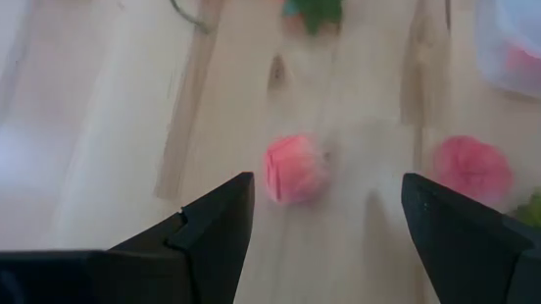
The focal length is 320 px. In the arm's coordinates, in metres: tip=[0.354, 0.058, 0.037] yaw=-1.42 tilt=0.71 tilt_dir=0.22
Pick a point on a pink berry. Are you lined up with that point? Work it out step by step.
Pink berry: at (297, 169)
Where the gripper would land if it went straight down: (328, 200)
Offset right in the image ≈ -0.012 m
Offset up in the image ≈ 0.009 m
Image right, in the arm's axes = (cos(yaw), sin(yaw)) = (cos(-1.42), sin(-1.42)) = (0.150, -0.989)
Image up, in the arm's axes = (-sin(yaw), cos(yaw)) = (0.989, 0.150)
Move = offset right × image right + offset up × image up = -0.012 × (0.150, -0.989) + 0.009 × (0.989, 0.150) = (0.007, 0.013) m
New position = tip + move = (0.354, 0.058) + (0.007, 0.013) = (0.361, 0.071) m
Distance to move = √(0.007² + 0.013²) = 0.015 m
Lined up (within 0.02 m)? 0.015 < 0.02, so yes
